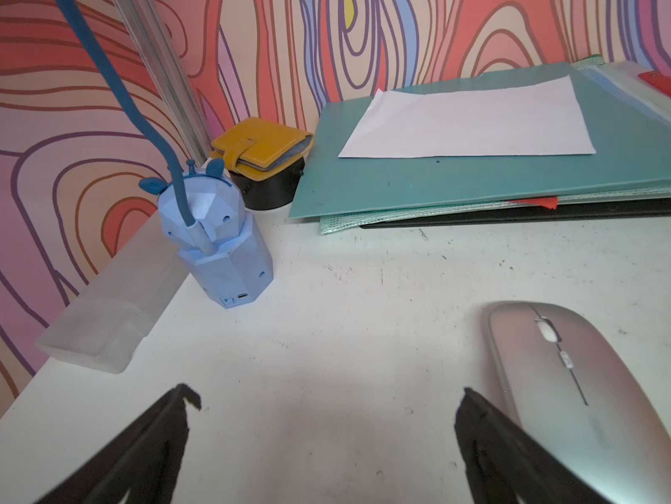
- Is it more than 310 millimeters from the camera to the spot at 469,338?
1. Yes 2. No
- 2
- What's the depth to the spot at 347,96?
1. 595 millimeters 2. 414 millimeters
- 2
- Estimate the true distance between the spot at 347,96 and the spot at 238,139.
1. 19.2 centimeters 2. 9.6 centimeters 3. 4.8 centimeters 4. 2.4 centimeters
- 1
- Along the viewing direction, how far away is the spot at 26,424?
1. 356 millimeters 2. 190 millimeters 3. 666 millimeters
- 2
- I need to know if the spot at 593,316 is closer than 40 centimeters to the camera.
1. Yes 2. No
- 1
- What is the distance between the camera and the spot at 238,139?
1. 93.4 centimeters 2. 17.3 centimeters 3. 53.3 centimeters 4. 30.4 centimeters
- 4
